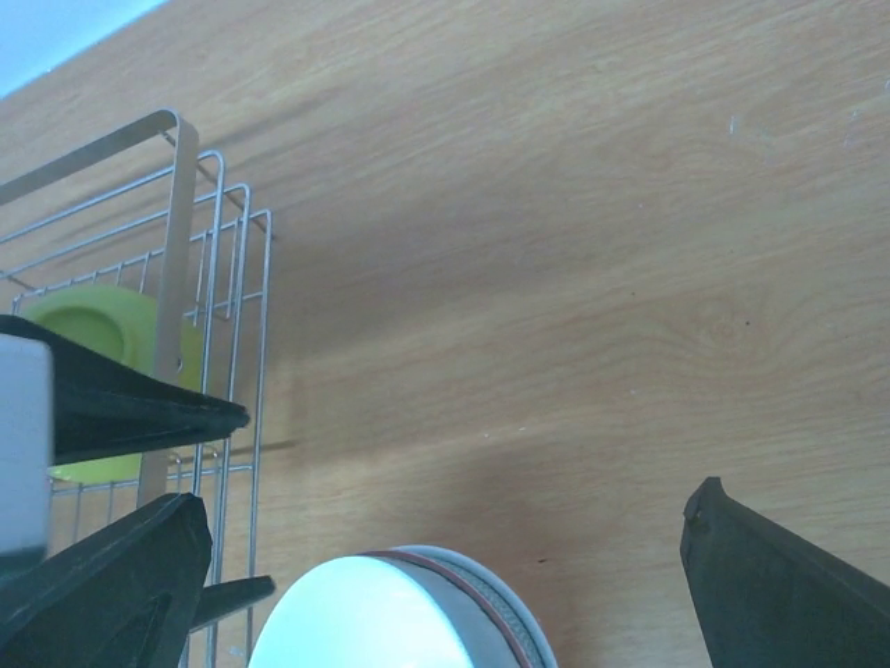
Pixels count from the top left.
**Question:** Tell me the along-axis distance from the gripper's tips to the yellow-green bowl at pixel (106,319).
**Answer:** 0.184 meters.

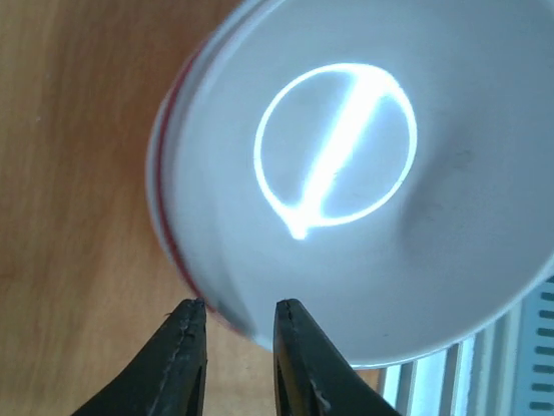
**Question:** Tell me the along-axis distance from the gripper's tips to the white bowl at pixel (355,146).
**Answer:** 0.046 meters.

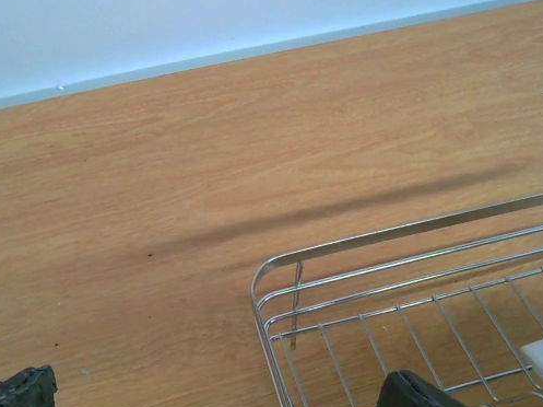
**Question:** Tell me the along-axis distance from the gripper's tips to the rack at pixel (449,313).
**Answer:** 0.206 meters.

